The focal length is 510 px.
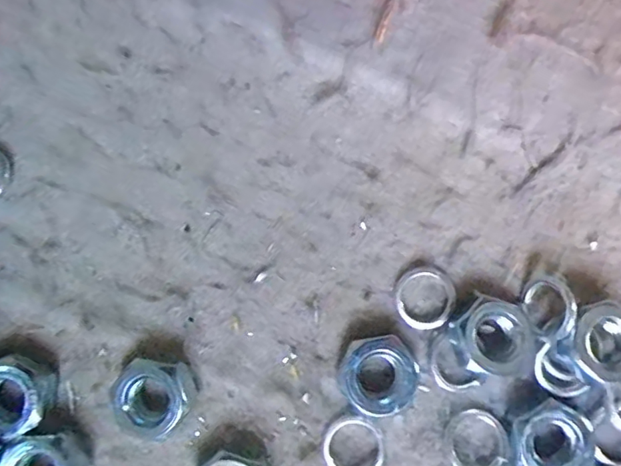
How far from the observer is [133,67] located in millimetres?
119

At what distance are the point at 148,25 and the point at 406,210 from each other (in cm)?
7.5

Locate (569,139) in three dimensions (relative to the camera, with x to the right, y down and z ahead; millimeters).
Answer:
(59, -21, 115)

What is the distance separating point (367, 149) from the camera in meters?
0.119

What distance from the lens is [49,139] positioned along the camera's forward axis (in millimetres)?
120

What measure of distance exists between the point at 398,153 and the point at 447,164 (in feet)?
0.038

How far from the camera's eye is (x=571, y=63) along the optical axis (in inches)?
4.52

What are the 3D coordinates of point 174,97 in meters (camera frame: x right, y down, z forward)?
(-0.032, -0.032, 0.120)

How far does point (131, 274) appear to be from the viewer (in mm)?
120

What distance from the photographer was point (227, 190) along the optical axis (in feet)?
0.392

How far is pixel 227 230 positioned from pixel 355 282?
3.2cm

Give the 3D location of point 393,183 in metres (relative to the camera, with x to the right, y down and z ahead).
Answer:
(0.019, -0.012, 0.119)

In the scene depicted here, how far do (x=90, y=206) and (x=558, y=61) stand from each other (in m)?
0.113

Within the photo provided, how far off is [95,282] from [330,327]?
0.182 feet

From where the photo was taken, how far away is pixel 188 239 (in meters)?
0.119

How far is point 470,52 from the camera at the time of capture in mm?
116

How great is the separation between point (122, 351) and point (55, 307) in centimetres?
1.8

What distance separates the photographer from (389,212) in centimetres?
11.9
